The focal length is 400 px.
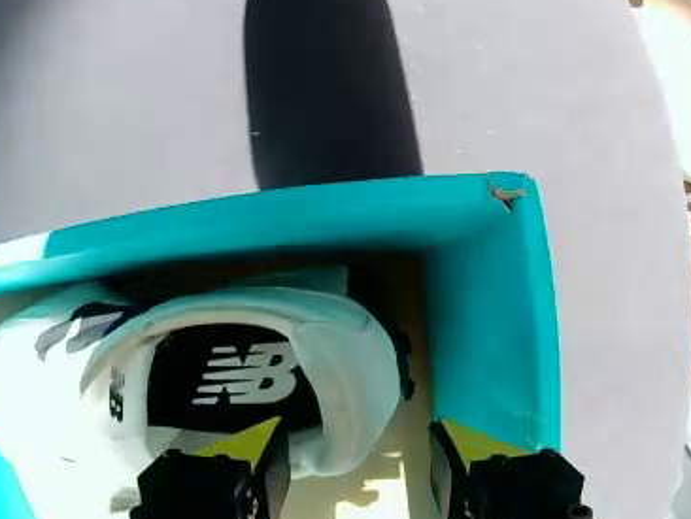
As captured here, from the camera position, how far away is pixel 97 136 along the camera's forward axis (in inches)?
9.08

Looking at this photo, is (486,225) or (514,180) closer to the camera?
(514,180)

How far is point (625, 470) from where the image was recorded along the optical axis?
23.3cm

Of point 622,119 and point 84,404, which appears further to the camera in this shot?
point 622,119

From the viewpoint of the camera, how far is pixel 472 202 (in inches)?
3.70

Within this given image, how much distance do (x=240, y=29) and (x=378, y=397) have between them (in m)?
0.243

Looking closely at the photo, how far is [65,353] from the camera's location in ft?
0.468

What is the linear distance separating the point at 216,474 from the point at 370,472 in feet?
0.568

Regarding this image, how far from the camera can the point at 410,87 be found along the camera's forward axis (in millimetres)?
234

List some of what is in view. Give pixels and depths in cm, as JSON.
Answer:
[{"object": "box", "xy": [508, 319], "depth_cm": 10.7}]

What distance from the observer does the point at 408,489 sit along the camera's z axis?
0.225 m

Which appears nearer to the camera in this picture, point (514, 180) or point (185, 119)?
point (514, 180)

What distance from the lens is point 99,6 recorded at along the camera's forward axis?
0.760 ft

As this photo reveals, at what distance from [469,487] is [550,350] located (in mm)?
40

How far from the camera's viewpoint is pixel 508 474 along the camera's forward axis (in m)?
0.077

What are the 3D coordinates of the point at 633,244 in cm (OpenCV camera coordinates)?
(20.8, -1.2, 23.5)

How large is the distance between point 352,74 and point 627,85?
0.220 meters

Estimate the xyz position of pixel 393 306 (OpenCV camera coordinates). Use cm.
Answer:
(2.8, 2.7, 22.9)
